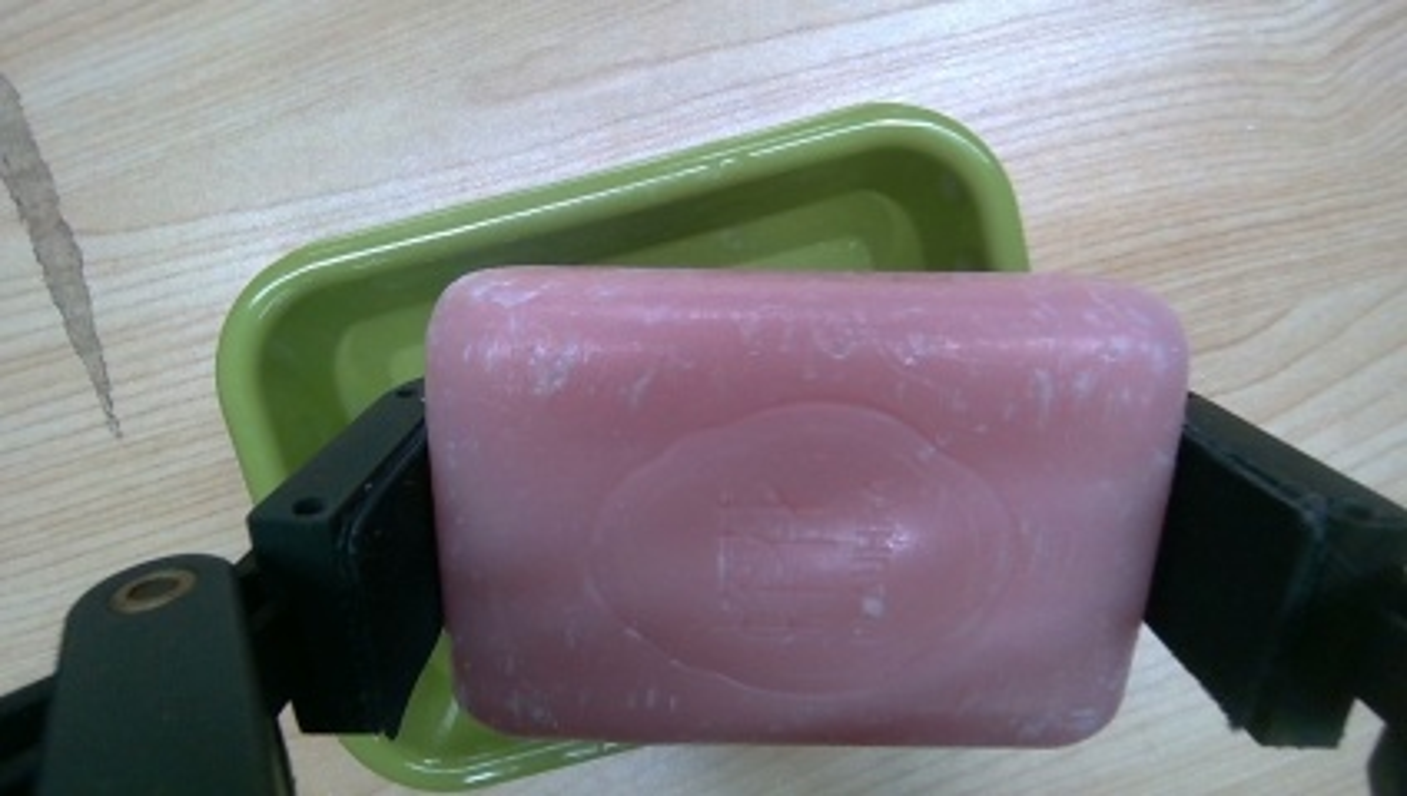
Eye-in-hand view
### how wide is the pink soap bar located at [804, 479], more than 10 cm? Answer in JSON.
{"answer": false}

